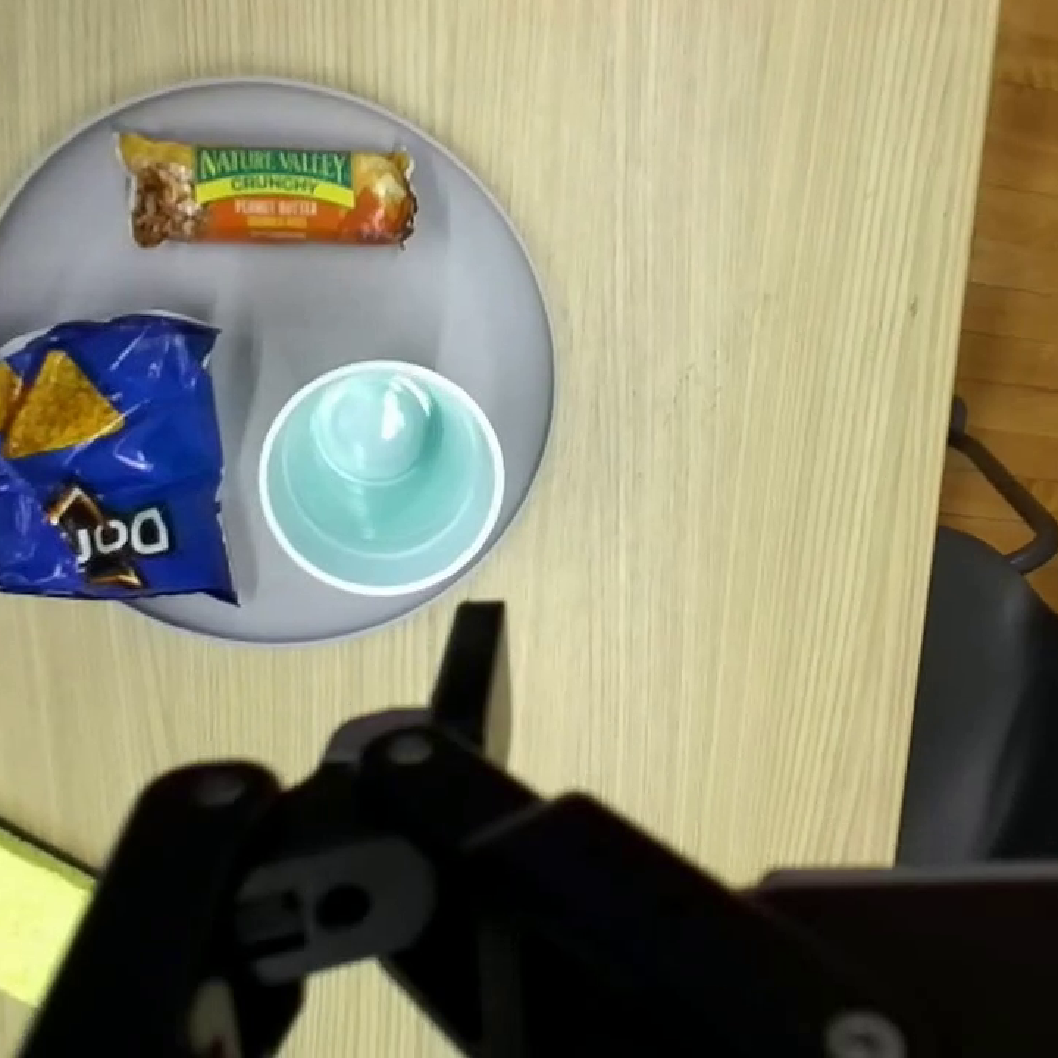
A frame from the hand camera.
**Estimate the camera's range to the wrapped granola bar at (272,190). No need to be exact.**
46 cm

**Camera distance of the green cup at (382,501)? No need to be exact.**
52 cm

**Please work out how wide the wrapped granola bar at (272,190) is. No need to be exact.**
4 cm

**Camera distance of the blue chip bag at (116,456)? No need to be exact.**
46 cm

